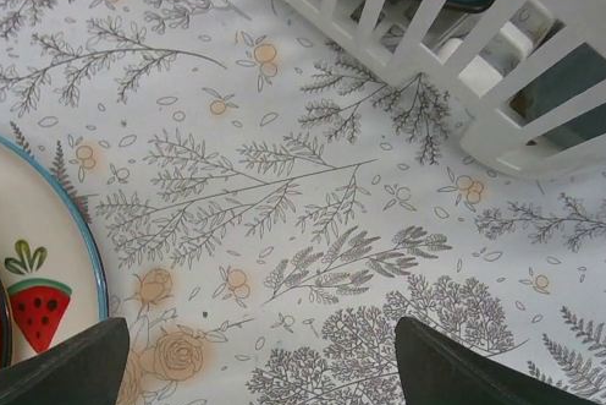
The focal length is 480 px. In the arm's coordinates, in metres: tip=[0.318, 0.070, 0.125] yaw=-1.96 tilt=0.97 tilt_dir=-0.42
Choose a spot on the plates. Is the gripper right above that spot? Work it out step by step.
Plates: pixel (20, 275)
Spot straight below the gripper: (254, 324)
Error right in the image ~ -0.118 m
Error up in the image ~ 0.024 m
Image right, in the arm's axes = (cos(yaw), sin(yaw)) = (cos(-1.96), sin(-1.96)) = (-0.379, -0.925)
Image up, in the arm's axes = (-sin(yaw), cos(yaw)) = (0.925, -0.379)
Move = error right * image right + error up * image up = -0.118 * (-0.379, -0.925) + 0.024 * (0.925, -0.379) = (0.067, 0.100) m
New position = tip + move = (0.318, 0.070) + (0.067, 0.100) = (0.385, 0.170) m
Distance to move = sqrt(0.067**2 + 0.100**2) = 0.120 m
Lined up (within 0.02 m)? 0.120 >= 0.02, so no
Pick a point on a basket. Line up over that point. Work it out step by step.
Basket: pixel (558, 43)
Spot straight below the gripper: (254, 324)
Error right in the image ~ 0.097 m
Error up in the image ~ 0.092 m
Image right, in the arm's axes = (cos(yaw), sin(yaw)) = (cos(-1.96), sin(-1.96)) = (-0.379, -0.925)
Image up, in the arm's axes = (-sin(yaw), cos(yaw)) = (0.925, -0.379)
Move = error right * image right + error up * image up = 0.097 * (-0.379, -0.925) + 0.092 * (0.925, -0.379) = (0.048, -0.125) m
New position = tip + move = (0.318, 0.070) + (0.048, -0.125) = (0.366, -0.055) m
Distance to move = sqrt(0.048**2 + (-0.125)**2) = 0.134 m
Lined up to begin with (within 0.02 m)? 0.134 >= 0.02, so no
